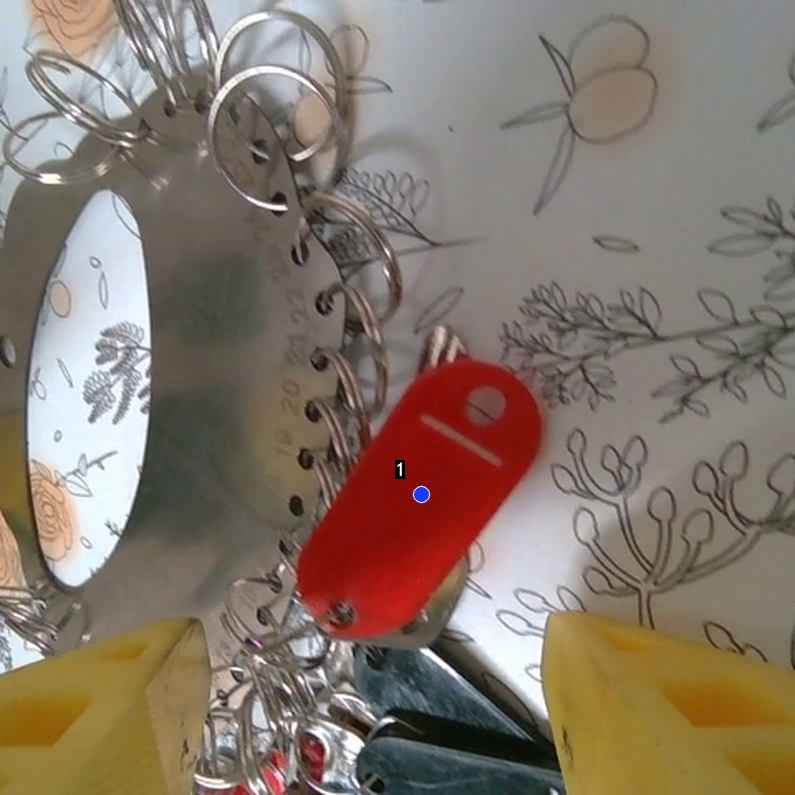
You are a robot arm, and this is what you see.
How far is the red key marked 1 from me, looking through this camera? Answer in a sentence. I'd estimate 9.5 cm.
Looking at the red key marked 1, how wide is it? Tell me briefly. Somewhere near 2.1 cm.
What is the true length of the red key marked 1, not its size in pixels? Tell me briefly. Looks like 5.0 cm.
